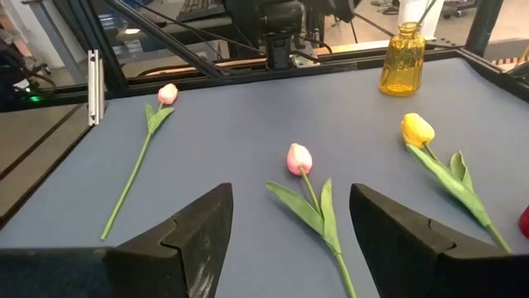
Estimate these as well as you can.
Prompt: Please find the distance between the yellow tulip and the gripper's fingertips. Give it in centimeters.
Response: 29.0cm.

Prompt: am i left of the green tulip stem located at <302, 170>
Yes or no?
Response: Yes.

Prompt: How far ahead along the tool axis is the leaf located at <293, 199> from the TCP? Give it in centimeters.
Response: 15.1cm.

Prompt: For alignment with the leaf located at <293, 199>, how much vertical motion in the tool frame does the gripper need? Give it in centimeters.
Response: Down: 9.4cm.

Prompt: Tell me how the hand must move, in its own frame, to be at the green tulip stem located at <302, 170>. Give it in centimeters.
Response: Right: 2.9cm, down: 7.9cm, forward: 19.3cm.

